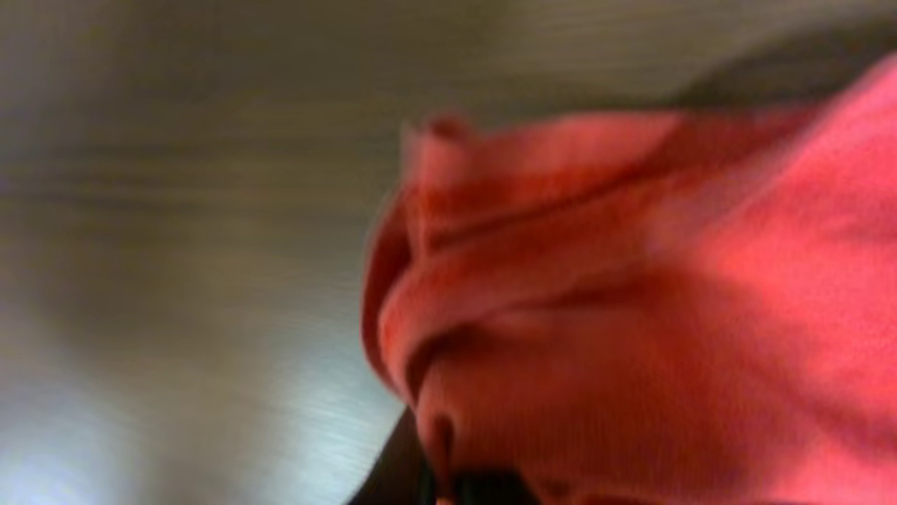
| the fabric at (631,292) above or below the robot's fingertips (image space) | above |
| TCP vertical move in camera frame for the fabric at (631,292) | up |
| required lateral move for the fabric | right |
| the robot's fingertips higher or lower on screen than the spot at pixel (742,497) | higher |
